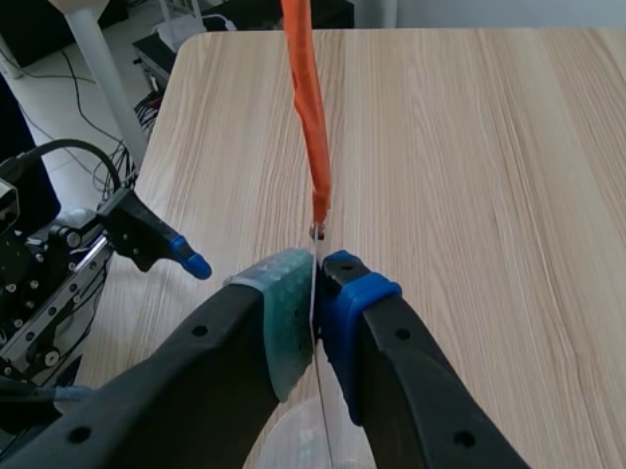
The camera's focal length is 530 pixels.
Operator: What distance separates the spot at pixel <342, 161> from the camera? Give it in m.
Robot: 0.540
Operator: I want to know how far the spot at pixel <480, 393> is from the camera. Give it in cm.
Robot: 37.3
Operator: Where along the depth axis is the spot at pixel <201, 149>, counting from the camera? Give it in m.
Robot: 0.569
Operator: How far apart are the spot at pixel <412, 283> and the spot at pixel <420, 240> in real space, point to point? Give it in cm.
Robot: 4.7
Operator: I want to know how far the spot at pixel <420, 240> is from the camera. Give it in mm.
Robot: 469
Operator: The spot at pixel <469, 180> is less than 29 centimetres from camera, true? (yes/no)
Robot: No
